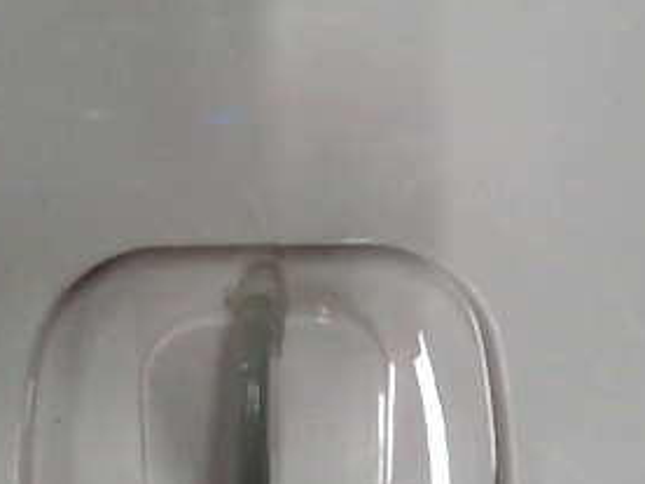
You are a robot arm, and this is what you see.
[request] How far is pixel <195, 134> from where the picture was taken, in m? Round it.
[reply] 0.16
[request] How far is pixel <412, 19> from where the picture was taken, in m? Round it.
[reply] 0.16
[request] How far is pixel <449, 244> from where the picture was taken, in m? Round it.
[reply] 0.17
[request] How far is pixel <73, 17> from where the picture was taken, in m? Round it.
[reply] 0.16
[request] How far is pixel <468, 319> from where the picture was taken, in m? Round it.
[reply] 0.18
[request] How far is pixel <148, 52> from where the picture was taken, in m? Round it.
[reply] 0.16
